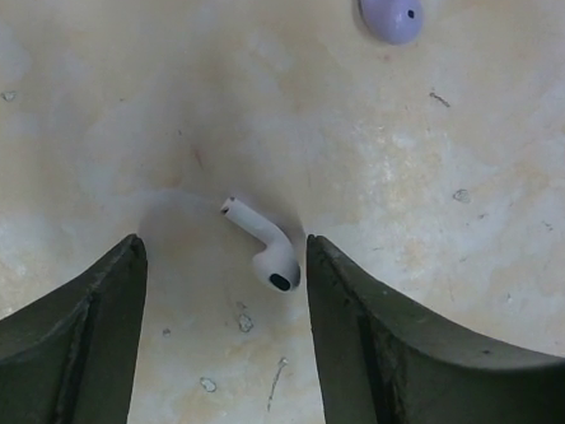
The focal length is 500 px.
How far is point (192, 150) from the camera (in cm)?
15.0
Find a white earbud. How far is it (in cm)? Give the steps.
Pixel: (275, 264)
Opposite edges: (244, 204), (290, 289)
Apparent size = sqrt((290 - 244)**2 + (289 - 204)**2) = 97 px
Real size ~ 2.9 cm
Distance from the camera = focal length * real size / apparent size = 500 * 2.9 / 97 = 14.9 cm
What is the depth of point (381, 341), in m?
0.077
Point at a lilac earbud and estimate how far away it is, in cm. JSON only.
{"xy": [391, 13], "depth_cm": 13.9}
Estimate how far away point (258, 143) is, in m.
0.151
